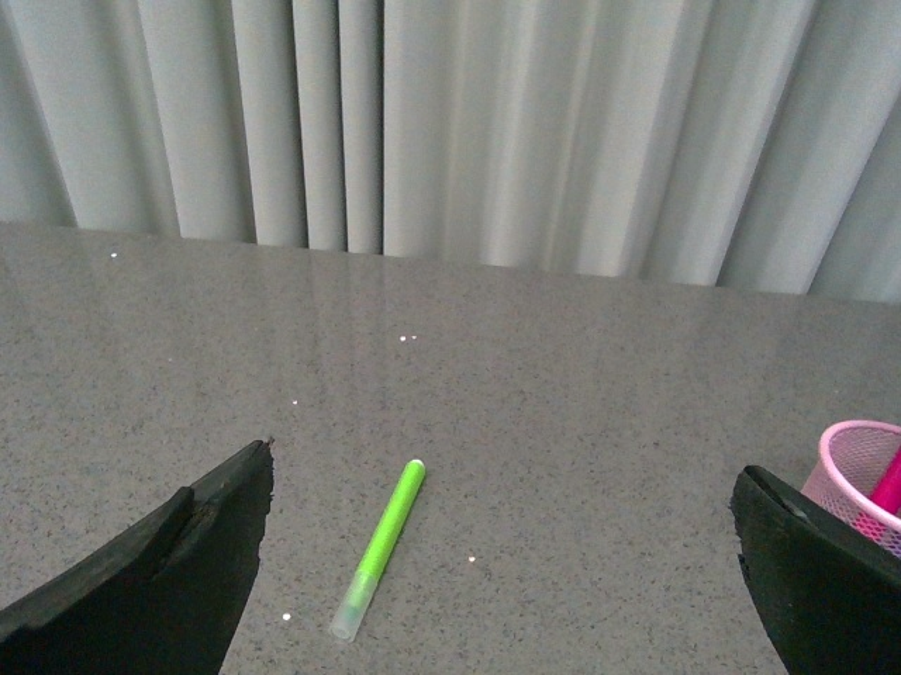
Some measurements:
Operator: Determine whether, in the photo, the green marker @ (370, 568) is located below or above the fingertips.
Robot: Below.
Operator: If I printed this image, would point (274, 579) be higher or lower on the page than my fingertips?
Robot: Lower.
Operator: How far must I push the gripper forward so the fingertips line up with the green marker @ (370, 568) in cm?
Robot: Around 14.7 centimetres.
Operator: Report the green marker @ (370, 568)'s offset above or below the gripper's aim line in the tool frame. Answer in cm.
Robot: 21.5 centimetres down.
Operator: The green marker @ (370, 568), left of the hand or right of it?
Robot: Left.
